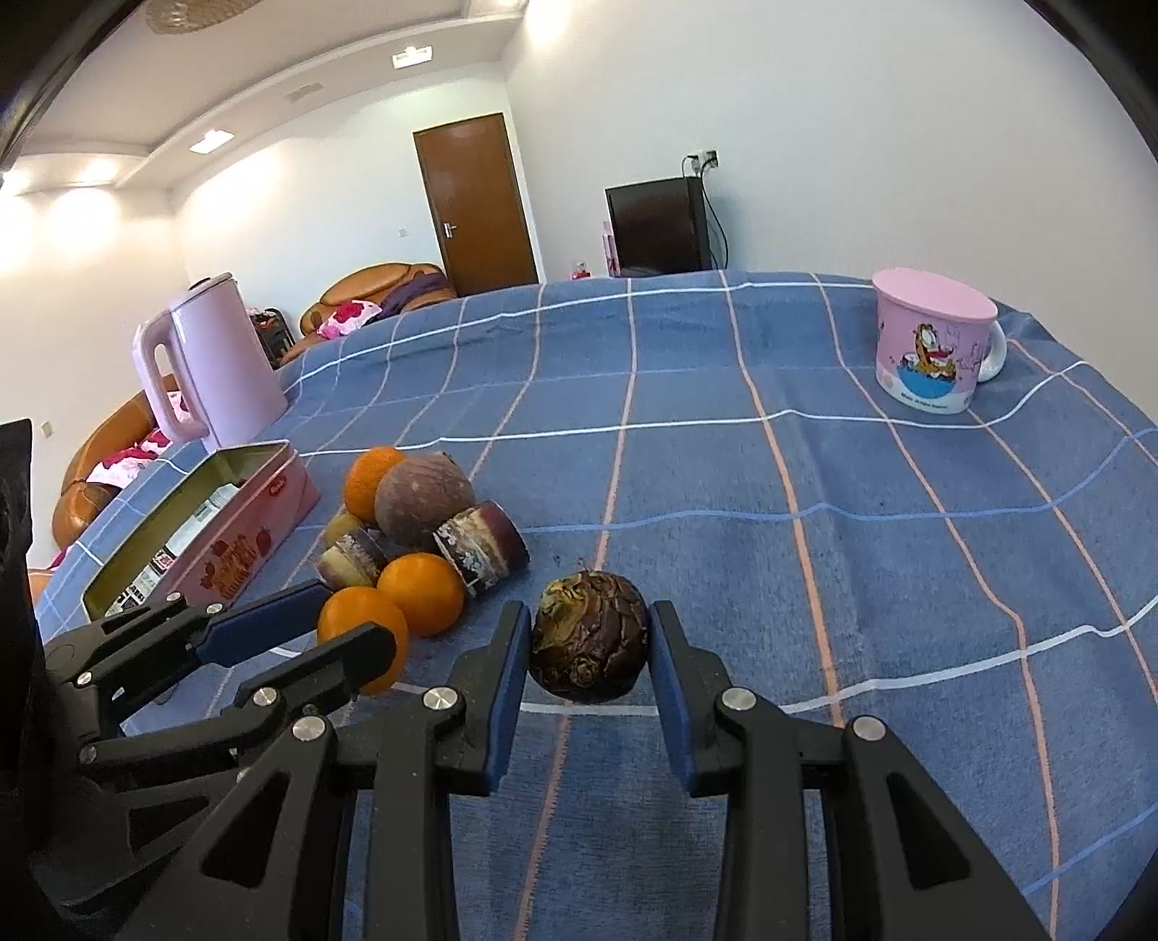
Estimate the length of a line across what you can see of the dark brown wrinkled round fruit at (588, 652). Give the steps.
Actual size ≈ 3.5 cm
Edges: (584, 704), (597, 570)
Size in pixels = √((597 − 584)² + (704 − 570)²) = 135 px
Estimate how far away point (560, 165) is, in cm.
253.3
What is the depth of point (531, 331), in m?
0.393
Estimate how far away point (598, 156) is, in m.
1.997
